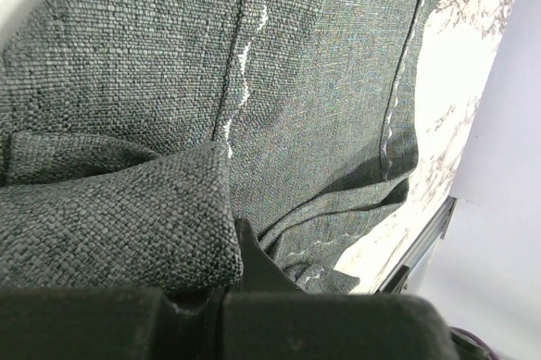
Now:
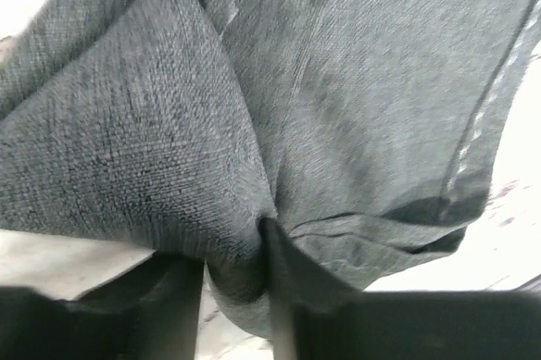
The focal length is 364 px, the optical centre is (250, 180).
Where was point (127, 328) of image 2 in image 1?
on the gripper
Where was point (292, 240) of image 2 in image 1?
on the gripper
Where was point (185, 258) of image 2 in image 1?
on the gripper
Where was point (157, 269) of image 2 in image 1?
on the gripper
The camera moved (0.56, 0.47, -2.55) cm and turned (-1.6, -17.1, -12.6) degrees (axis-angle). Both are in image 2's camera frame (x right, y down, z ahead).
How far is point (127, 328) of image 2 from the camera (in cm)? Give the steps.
In image 1: it moves with the camera, so can't triangulate
Depth by eye ≈ 6.6 cm
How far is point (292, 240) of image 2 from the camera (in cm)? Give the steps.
In image 1: it moves with the camera, so can't triangulate
Depth by eye ≈ 11.5 cm
